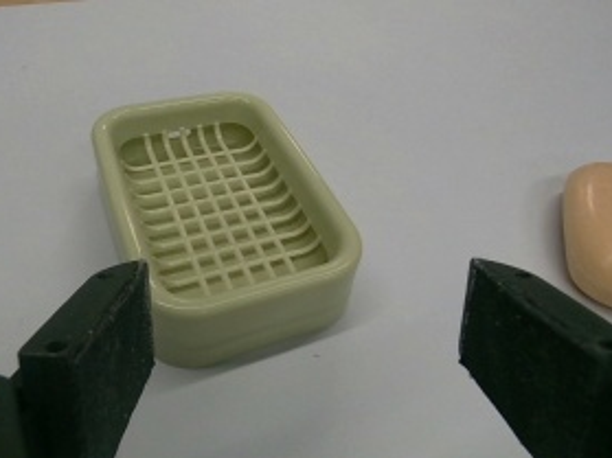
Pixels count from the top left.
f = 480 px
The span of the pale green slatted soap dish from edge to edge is 8.4 centimeters.
